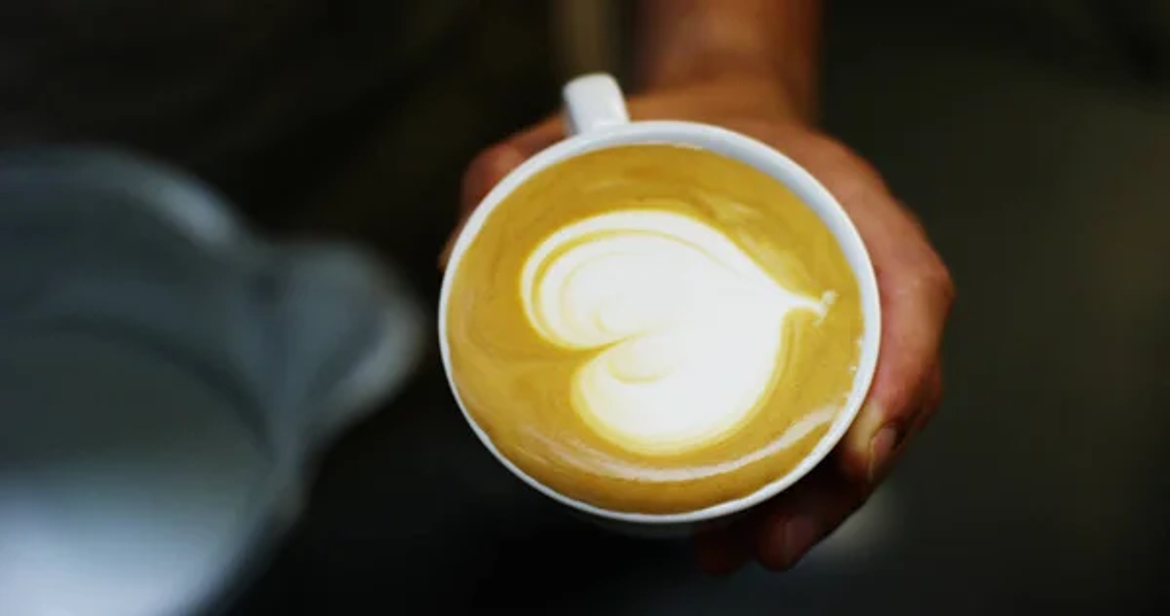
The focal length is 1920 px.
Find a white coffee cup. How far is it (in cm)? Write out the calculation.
Location: (619, 129)
Opposite edges: (595, 75), (771, 496)
Size in the image = √((771 − 595)² + (496 − 75)²) = 456 px
Real size ≈ 10.2 cm
Depth = focal length × real size / size in the image = 1920 × 10.2 / 456 = 42.9 cm
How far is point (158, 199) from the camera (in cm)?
57.9
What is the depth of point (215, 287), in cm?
59.6
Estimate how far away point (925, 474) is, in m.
0.601
